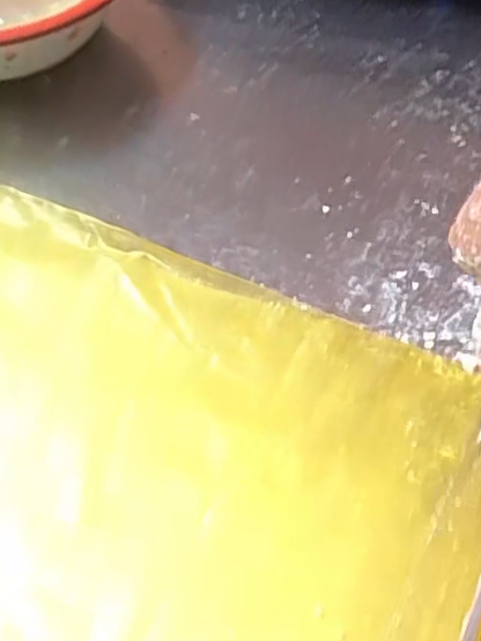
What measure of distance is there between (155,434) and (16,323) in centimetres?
7.7

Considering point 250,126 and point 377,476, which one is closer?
point 377,476

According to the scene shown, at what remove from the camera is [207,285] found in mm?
322

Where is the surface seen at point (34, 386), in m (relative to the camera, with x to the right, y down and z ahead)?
(-0.080, 0.026, 0.284)

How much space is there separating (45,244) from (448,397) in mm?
183

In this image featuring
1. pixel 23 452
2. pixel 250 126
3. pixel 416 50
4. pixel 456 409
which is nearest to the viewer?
pixel 23 452

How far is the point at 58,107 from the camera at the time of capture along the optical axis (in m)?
0.388

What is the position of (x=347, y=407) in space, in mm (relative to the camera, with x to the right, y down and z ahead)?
(42, 34, 291)

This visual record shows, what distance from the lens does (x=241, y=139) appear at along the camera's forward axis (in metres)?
0.378

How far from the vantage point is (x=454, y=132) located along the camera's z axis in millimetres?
392

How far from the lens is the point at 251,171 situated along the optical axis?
0.367 metres

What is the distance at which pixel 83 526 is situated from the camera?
0.831 feet

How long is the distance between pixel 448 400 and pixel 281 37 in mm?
236

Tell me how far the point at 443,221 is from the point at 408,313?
0.192ft

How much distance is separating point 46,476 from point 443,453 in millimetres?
149

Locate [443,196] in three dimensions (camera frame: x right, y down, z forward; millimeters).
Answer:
(96, -58, 366)

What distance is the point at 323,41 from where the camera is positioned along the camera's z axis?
43.3 cm

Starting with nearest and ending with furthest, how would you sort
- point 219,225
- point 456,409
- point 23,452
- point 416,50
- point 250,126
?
point 23,452 → point 456,409 → point 219,225 → point 250,126 → point 416,50

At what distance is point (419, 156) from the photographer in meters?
0.382

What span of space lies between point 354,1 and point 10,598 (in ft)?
1.213

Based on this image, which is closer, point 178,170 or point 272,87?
point 178,170

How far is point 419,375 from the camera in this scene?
30.5cm

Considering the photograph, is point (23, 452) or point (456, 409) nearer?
point (23, 452)
